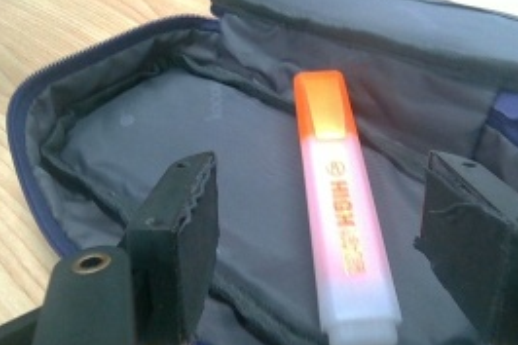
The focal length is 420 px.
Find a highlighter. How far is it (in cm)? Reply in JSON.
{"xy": [359, 310], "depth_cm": 13.0}
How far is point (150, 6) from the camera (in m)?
0.311
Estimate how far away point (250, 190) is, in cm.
18.5
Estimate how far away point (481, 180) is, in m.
0.085
